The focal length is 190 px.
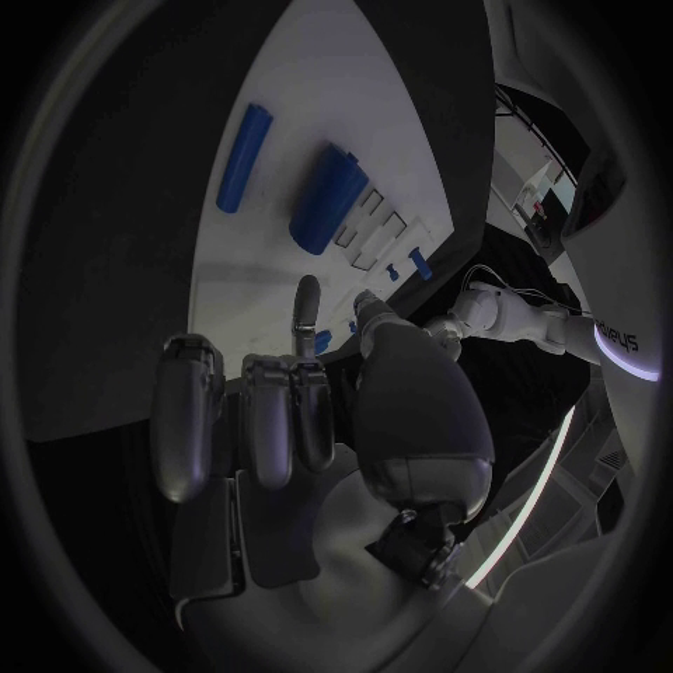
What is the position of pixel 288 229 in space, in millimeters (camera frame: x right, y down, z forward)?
(-37, -73, 149)

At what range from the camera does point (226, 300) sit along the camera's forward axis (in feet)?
0.561

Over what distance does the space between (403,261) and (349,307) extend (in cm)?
11.5

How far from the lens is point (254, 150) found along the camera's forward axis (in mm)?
76

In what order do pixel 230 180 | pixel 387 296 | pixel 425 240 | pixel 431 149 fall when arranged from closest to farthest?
pixel 230 180 < pixel 431 149 < pixel 425 240 < pixel 387 296

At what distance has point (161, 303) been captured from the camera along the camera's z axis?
125 millimetres

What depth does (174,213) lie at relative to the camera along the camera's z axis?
0.287ft

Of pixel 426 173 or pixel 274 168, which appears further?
pixel 426 173

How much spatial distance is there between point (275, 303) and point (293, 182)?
0.121 metres

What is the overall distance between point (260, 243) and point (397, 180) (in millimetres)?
142

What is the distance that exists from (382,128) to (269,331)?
0.231 metres

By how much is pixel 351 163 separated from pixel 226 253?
0.107 metres

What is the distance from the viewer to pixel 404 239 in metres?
0.239

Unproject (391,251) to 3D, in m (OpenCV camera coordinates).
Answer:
(0.086, -0.096, 0.251)

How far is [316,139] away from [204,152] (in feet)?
0.235

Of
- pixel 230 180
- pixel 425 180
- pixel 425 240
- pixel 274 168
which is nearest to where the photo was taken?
pixel 230 180

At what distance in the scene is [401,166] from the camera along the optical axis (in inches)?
5.80

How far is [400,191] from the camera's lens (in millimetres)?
173

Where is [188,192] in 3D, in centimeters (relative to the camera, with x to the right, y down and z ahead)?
(-8.9, -7.1, 8.5)

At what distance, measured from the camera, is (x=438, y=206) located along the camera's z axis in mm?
224

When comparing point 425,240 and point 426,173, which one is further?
point 425,240

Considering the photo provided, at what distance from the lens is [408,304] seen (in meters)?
0.589

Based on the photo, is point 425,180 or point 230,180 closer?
point 230,180
